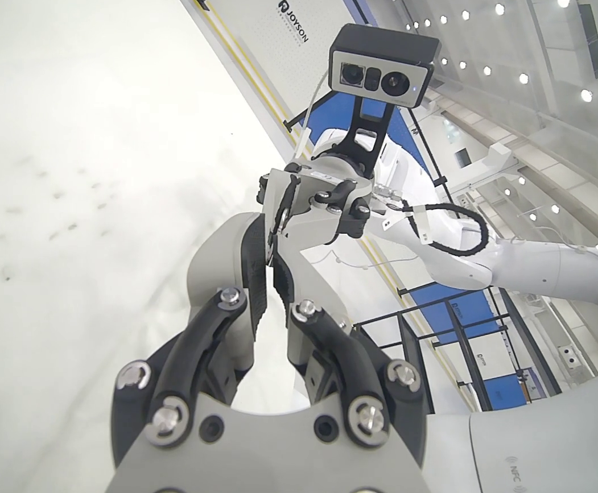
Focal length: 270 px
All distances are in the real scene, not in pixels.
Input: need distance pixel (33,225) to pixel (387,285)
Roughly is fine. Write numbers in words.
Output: three thousand nine hundred eighty-nine millimetres
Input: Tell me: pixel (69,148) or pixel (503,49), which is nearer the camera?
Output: pixel (69,148)
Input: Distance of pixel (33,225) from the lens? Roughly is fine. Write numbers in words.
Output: one hundred fifty-five millimetres
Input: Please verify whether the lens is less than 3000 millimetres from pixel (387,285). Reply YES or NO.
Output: NO
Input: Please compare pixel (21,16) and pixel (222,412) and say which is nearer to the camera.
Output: pixel (222,412)
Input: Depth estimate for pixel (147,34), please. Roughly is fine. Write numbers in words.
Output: three hundred thirty-one millimetres
